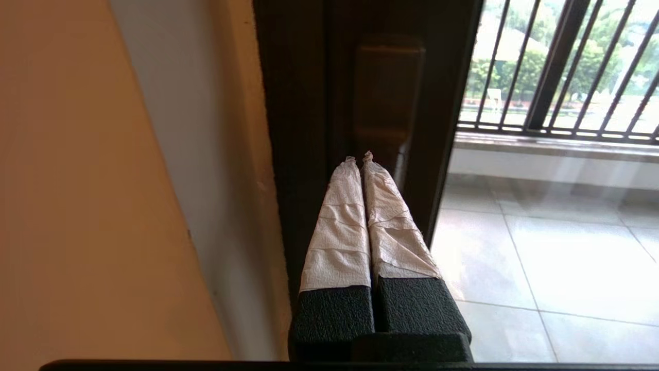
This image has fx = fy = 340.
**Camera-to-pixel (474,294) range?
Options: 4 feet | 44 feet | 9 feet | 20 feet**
4 feet

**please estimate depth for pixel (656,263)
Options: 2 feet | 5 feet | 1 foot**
5 feet

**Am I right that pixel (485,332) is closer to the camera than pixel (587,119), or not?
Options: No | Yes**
Yes

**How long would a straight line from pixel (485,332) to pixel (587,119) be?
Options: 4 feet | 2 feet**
4 feet

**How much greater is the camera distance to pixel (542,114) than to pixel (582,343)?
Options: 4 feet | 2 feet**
2 feet

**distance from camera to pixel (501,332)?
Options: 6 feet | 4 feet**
4 feet

